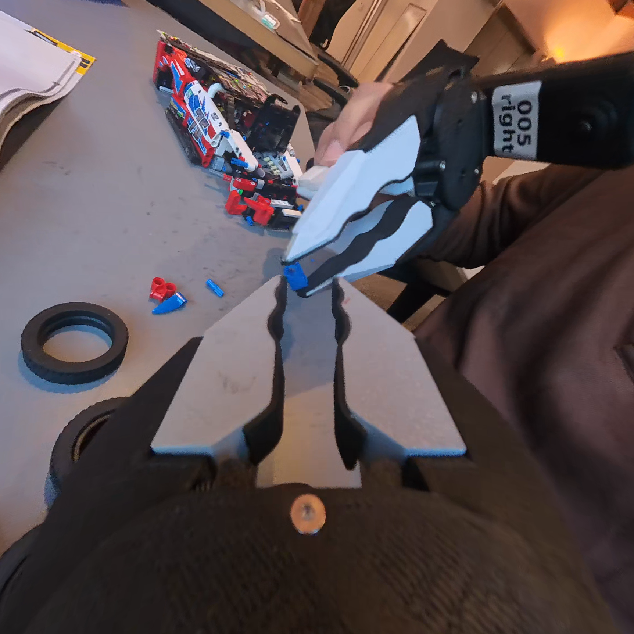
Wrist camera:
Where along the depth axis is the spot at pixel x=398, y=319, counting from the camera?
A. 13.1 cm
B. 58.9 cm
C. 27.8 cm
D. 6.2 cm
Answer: B.
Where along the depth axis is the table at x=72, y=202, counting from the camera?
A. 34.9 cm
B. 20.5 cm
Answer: B.
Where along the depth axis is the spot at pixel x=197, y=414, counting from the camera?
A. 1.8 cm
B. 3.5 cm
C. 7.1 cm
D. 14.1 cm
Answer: C.
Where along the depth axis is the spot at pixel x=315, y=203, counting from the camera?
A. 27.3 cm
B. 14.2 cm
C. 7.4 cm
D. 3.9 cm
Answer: B.
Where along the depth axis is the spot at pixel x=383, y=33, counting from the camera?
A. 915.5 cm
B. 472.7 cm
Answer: B.
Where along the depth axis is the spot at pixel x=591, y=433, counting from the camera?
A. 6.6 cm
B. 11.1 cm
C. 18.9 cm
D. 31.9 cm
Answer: C.
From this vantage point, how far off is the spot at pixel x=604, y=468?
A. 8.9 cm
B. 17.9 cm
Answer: B.
